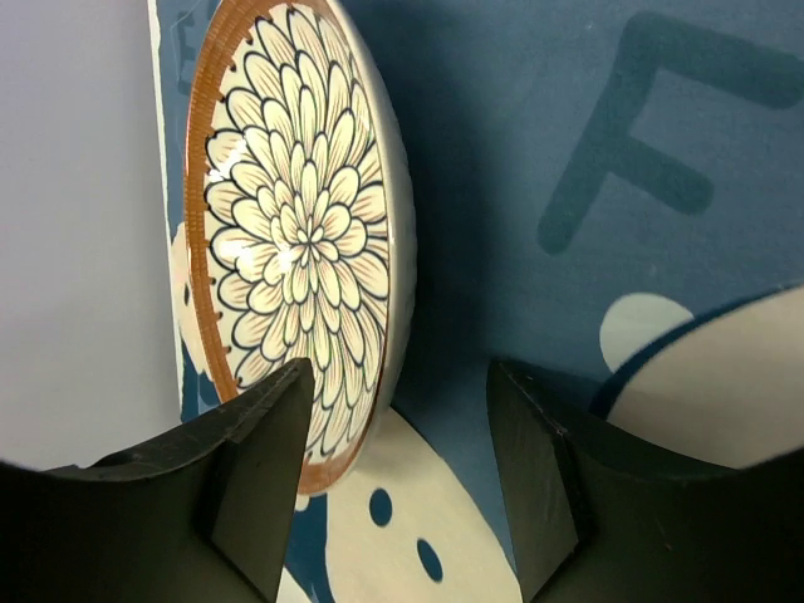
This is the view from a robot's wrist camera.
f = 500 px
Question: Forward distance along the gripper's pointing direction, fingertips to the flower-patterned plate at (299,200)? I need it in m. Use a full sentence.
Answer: Measured along the approach axis, the fingertips are short of the flower-patterned plate at (299,200) by 0.101 m.

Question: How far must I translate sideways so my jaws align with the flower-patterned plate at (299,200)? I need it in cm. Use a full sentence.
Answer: The left/right gap between the gripper fingers and the flower-patterned plate at (299,200) measures 4.6 cm to the left.

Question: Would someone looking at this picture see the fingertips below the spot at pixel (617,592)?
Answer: No.

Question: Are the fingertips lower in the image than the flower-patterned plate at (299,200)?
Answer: Yes.

